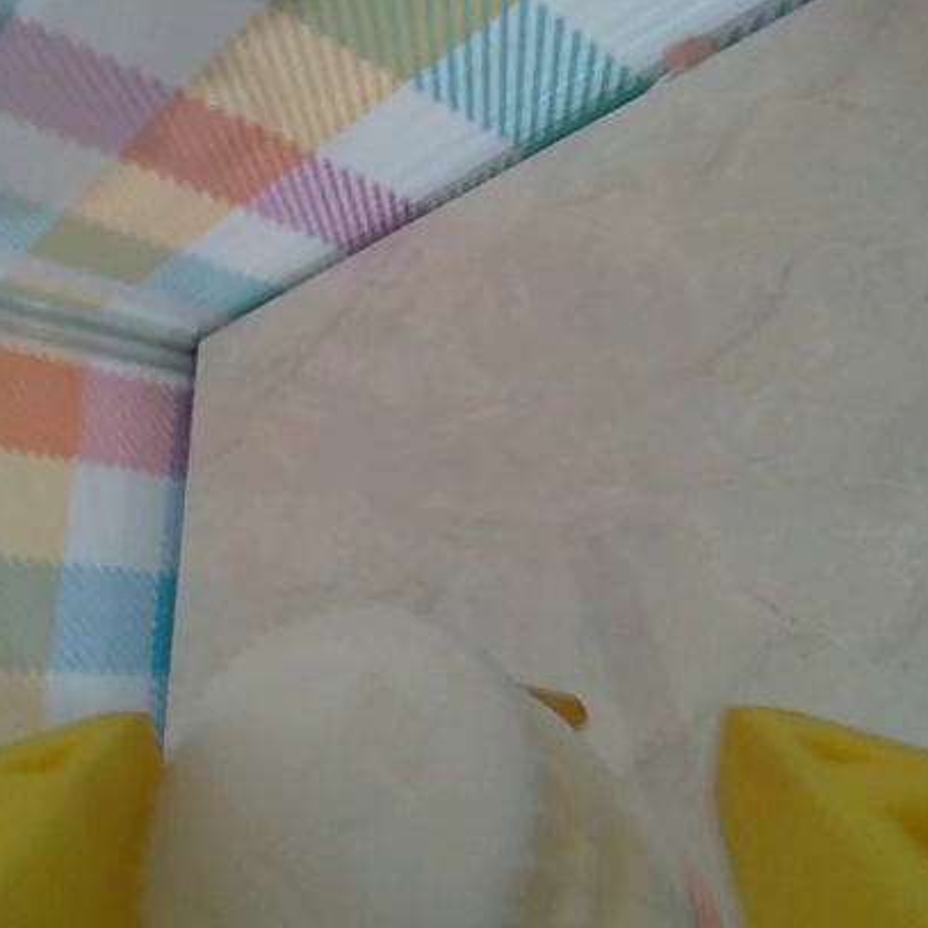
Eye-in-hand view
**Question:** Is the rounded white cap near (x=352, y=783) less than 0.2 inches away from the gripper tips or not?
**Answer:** Nope

